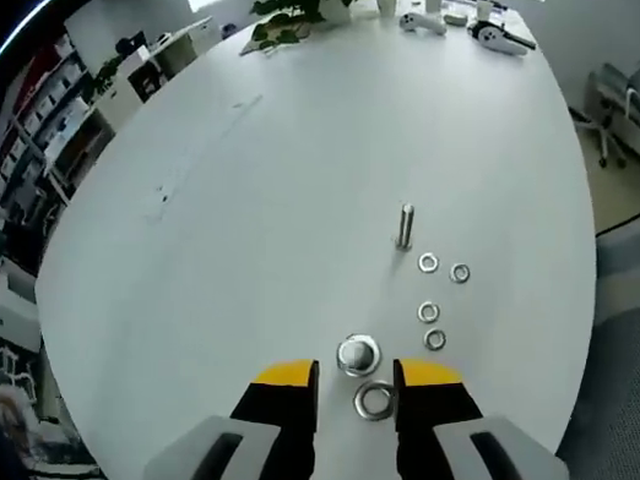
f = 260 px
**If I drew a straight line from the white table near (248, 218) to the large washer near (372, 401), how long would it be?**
23 cm.

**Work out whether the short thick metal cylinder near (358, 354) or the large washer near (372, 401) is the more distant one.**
The large washer.

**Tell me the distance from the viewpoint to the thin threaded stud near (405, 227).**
21 cm.

